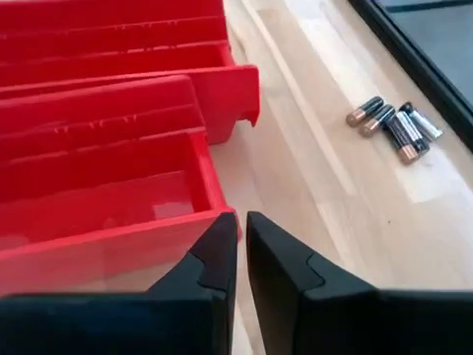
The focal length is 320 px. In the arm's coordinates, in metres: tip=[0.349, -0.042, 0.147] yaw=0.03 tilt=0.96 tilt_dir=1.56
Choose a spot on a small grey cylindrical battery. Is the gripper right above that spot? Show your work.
Small grey cylindrical battery: pixel (432, 132)
Spot straight below the gripper: (215, 315)
Gap right in the image ~ 0.226 m
Gap up in the image ~ 0.176 m
Image right, in the arm's axes = (cos(yaw), sin(yaw)) = (cos(0.03), sin(0.03)) = (1.000, 0.030)
Image up, in the arm's axes = (-sin(yaw), cos(yaw)) = (-0.030, 1.000)
Move = gap right * image right + gap up * image up = 0.226 * (1.000, 0.030) + 0.176 * (-0.030, 1.000) = (0.221, 0.183) m
Goal = tip + move = (0.349, -0.042) + (0.221, 0.183) = (0.570, 0.141) m
Distance to move = sqrt(0.221**2 + 0.183**2) = 0.287 m
Lined up (within 0.02 m)? 0.287 >= 0.02, so no
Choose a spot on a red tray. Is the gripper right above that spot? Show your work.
Red tray: pixel (59, 192)
Spot straight below the gripper: (215, 315)
Gap right in the image ~ -0.131 m
Gap up in the image ~ 0.092 m
Image right, in the arm's axes = (cos(yaw), sin(yaw)) = (cos(0.03), sin(0.03)) = (1.000, 0.030)
Image up, in the arm's axes = (-sin(yaw), cos(yaw)) = (-0.030, 1.000)
Move = gap right * image right + gap up * image up = -0.131 * (1.000, 0.030) + 0.092 * (-0.030, 1.000) = (-0.134, 0.088) m
Goal = tip + move = (0.349, -0.042) + (-0.134, 0.088) = (0.215, 0.046) m
Distance to move = sqrt((-0.134)**2 + 0.088**2) = 0.160 m
Lined up (within 0.02 m)? 0.160 >= 0.02, so no
